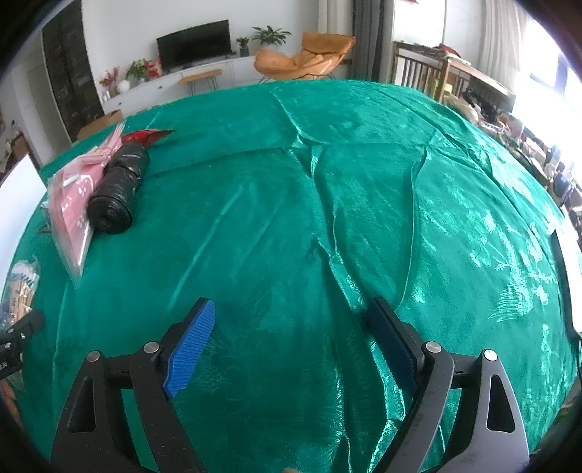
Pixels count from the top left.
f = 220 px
If I'm looking through this camera, how far away is the green cloth near (327, 204)? Give it in millimeters. No need to be exact.
168 millimetres

distance from camera to the surface at (144, 180)? Give it in millimeters. No need to be exact.
202 millimetres

Tell me whether the surface at (167, 207) is closer to the camera than the surface at (300, 344).
no

how about the black bag roll, is it farther than 110 millimetres from the camera
yes

